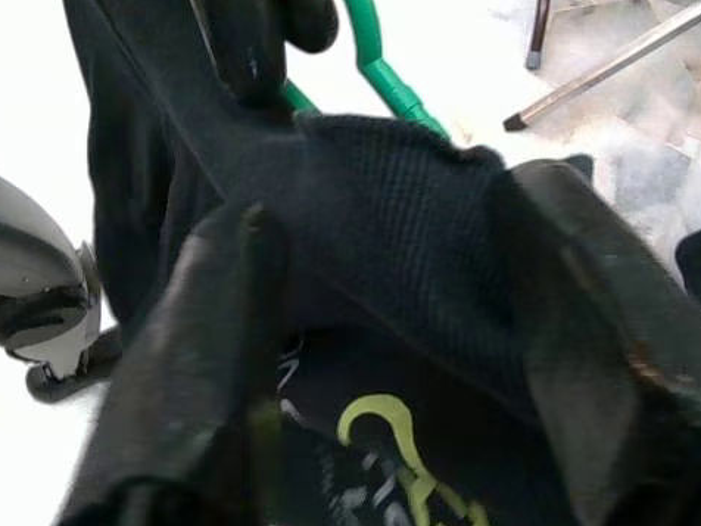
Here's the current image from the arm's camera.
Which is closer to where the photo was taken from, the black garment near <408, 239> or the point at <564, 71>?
black garment near <408, 239>

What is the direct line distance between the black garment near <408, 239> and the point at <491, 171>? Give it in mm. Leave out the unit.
17

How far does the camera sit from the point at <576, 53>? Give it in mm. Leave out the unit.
1083

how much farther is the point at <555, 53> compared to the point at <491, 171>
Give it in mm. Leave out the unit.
984

